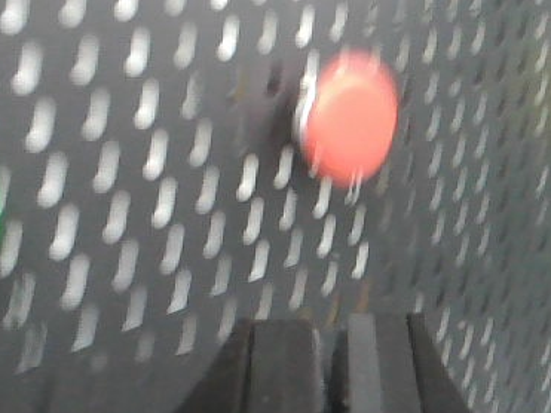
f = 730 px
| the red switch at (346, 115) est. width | 3.6 centimetres. |
